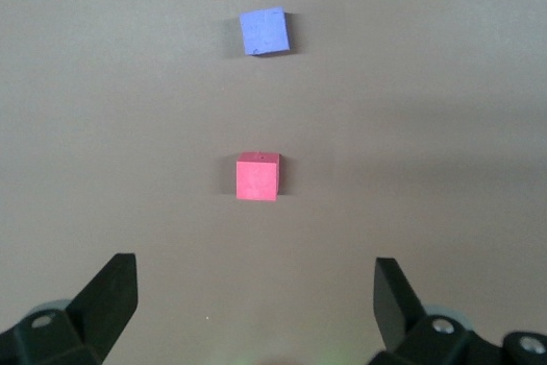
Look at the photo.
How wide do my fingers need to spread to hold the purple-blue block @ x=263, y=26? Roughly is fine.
It measures about 0.06 metres.
